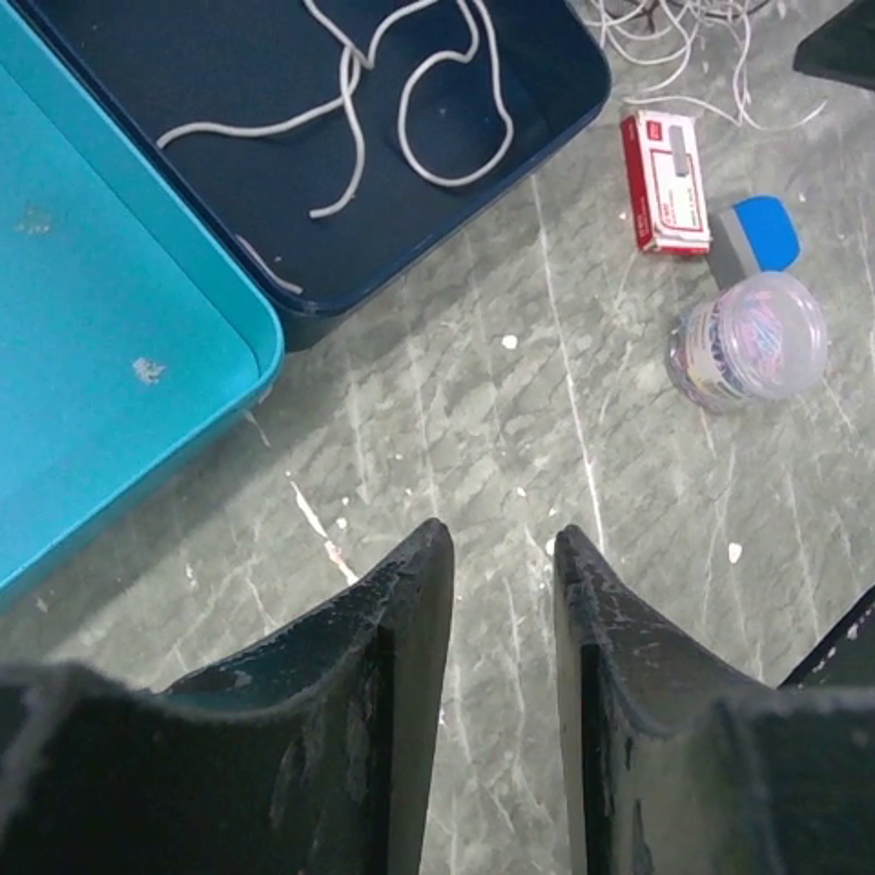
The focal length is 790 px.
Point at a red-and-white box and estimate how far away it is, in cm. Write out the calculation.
Pixel: (657, 132)
Opposite edges: (656, 111), (674, 254)
Size in the image = √((674 - 656)² + (254 - 111)²) = 144 px
Actual size ≈ 7.5 cm
Distance = focal length × actual size / size in the image = 790 × 7.5 / 144 = 41.1 cm
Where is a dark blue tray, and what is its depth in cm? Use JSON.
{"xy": [185, 62], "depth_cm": 30.7}
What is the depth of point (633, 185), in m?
0.402
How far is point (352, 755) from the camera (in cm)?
7.0
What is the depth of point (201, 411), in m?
0.292
